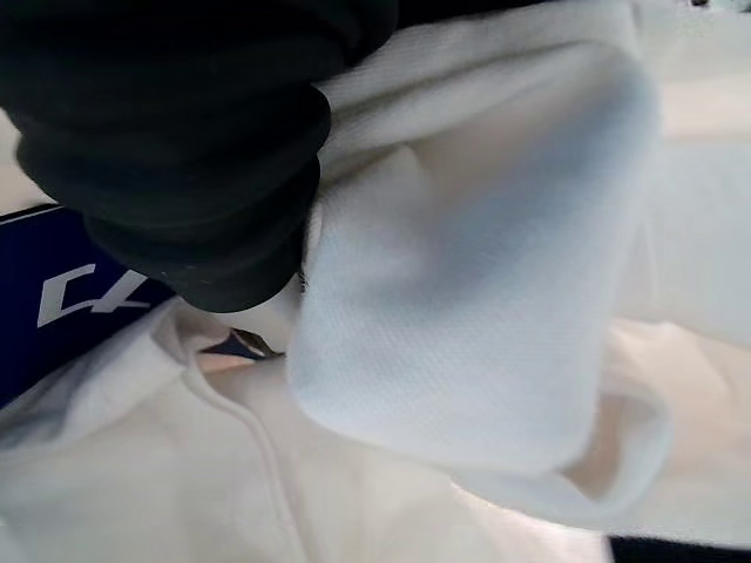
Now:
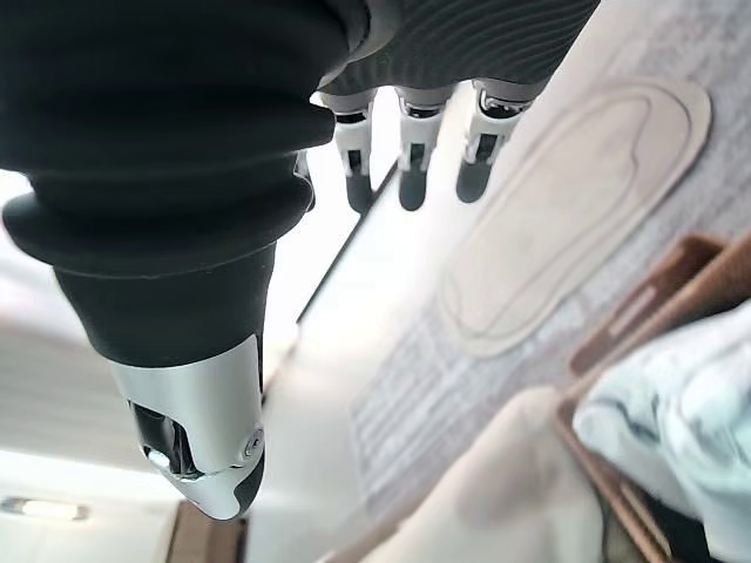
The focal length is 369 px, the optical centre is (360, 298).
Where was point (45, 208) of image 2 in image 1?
on the gripper
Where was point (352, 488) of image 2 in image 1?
out of view
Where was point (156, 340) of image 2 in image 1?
on the gripper
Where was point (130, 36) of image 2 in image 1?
on the gripper
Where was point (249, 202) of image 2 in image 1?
on the gripper
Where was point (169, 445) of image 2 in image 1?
on the gripper
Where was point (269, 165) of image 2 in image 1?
on the gripper
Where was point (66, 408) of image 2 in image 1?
out of view
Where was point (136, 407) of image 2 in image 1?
on the gripper
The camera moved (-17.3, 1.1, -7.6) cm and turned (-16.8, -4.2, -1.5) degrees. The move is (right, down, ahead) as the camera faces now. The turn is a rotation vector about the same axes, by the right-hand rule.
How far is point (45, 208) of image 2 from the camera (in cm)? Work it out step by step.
In image 1: it moves with the camera, so can't triangulate
Estimated depth ≈ 4.4 cm
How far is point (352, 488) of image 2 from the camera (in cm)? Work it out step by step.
In image 1: out of view, so can't triangulate
Estimated depth ≈ 120.9 cm
